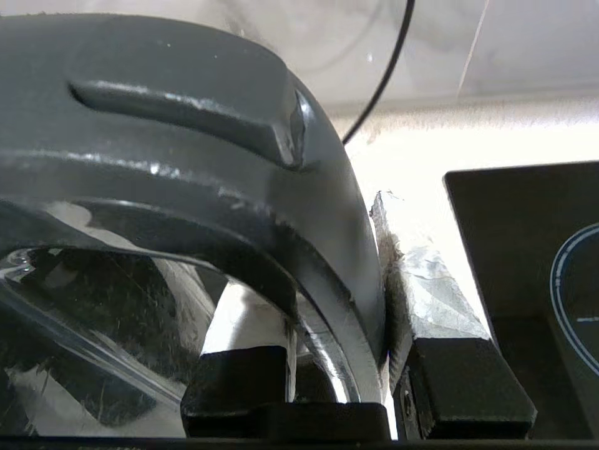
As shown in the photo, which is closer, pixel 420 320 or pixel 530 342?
pixel 420 320

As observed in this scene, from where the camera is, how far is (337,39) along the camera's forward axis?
0.368 m

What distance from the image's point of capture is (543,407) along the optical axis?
0.307m

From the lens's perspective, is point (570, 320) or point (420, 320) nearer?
point (420, 320)

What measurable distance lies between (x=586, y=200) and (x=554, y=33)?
0.169 m

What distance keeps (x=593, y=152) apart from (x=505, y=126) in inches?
4.13

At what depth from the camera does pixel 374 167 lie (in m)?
0.465

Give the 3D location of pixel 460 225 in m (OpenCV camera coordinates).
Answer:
(0.164, 0.001, 0.411)

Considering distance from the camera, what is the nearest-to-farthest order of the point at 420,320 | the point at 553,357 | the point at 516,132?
the point at 420,320, the point at 553,357, the point at 516,132

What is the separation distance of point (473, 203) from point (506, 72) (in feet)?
0.442

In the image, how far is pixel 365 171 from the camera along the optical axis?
18.29 inches

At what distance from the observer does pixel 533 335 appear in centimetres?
34.0

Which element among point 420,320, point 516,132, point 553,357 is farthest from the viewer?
point 516,132

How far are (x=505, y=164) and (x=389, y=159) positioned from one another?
12.9cm

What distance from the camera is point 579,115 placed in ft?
1.483

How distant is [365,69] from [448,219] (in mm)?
172

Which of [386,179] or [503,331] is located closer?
[503,331]

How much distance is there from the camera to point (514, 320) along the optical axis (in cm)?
34.8

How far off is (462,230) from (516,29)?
19.2 centimetres

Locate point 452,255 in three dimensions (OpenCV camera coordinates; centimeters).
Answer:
(14.8, 3.0, 39.1)

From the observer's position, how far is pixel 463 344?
76 mm

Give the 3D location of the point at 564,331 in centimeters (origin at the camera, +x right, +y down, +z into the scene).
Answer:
(22.5, 9.0, 34.0)

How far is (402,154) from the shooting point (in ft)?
1.514
